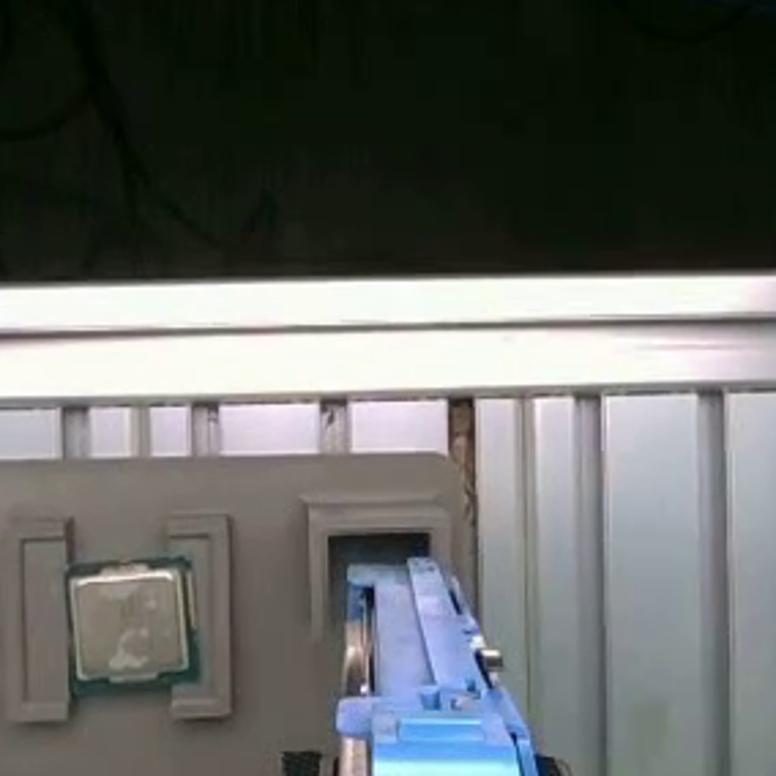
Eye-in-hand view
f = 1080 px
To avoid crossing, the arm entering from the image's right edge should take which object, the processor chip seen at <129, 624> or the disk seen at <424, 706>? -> the disk
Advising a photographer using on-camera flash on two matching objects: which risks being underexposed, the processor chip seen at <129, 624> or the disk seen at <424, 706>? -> the processor chip
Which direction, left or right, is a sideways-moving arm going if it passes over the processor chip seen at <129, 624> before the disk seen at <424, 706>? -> right
